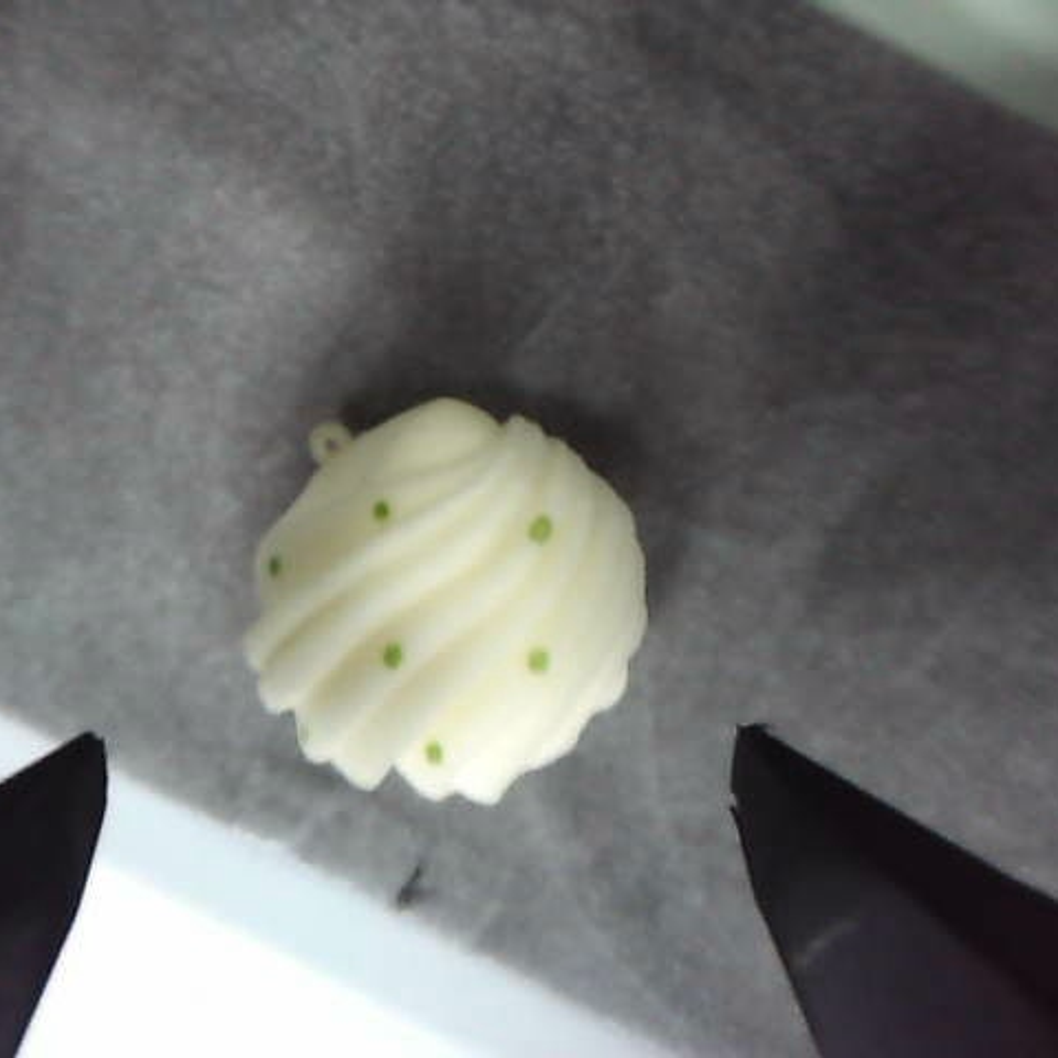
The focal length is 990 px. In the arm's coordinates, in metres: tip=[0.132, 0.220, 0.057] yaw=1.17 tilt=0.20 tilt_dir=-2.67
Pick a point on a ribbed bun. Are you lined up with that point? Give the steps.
Ribbed bun: pixel (450, 598)
Spot straight below the gripper: (437, 730)
Error right in the picture ≈ 0.001 m
Error up in the picture ≈ 0.019 m
Picture right, in the arm's axes = (cos(yaw), sin(yaw)) = (cos(1.17), sin(1.17)) = (0.390, 0.921)
Picture up, in the arm's axes = (-sin(yaw), cos(yaw)) = (-0.921, 0.390)
Move = error right × picture right + error up × picture up = 0.001 × (0.390, 0.921) + 0.019 × (-0.921, 0.390) = (-0.017, 0.008) m
Target = tip + move = (0.132, 0.220) + (-0.017, 0.008) = (0.115, 0.228) m
Distance to move = √((-0.017)² + 0.008²) = 0.019 m
Lined up (within 0.02 m)? 0.019 < 0.02, so yes
